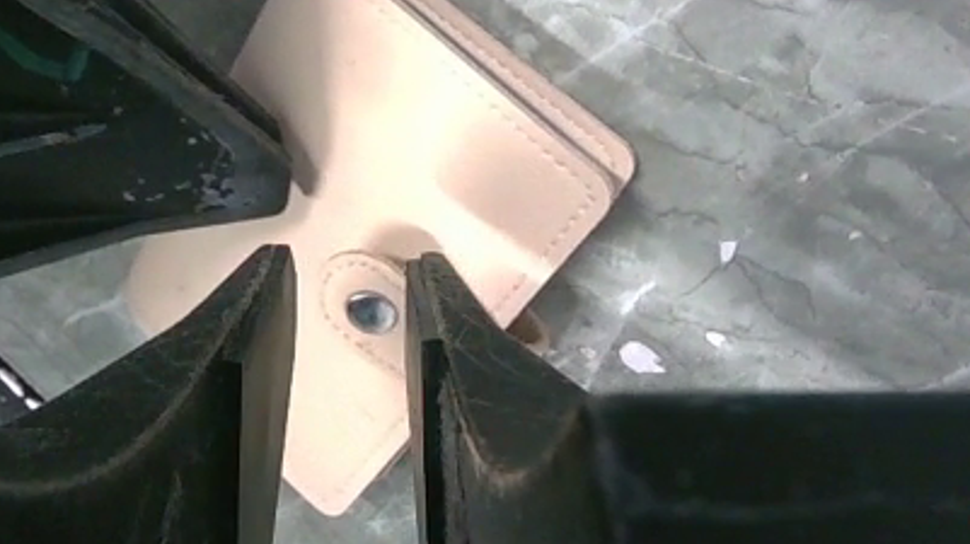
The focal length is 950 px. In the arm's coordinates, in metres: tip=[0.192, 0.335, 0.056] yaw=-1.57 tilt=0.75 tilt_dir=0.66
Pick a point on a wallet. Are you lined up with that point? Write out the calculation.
Wallet: at (429, 143)
Where the gripper would land if lowered straight down: (447, 201)
Gap right in the picture ~ -0.005 m
Gap up in the picture ~ 0.010 m
Picture right, in the arm's axes = (cos(yaw), sin(yaw)) = (cos(-1.57), sin(-1.57)) = (0.001, -1.000)
Picture up, in the arm's axes = (-sin(yaw), cos(yaw)) = (1.000, 0.001)
Move = gap right * picture right + gap up * picture up = -0.005 * (0.001, -1.000) + 0.010 * (1.000, 0.001) = (0.010, 0.005) m
New position = tip + move = (0.192, 0.335) + (0.010, 0.005) = (0.202, 0.340) m
Length of the move = sqrt(0.010**2 + 0.005**2) = 0.011 m
Lined up (within 0.02 m)? 0.011 < 0.02, so yes
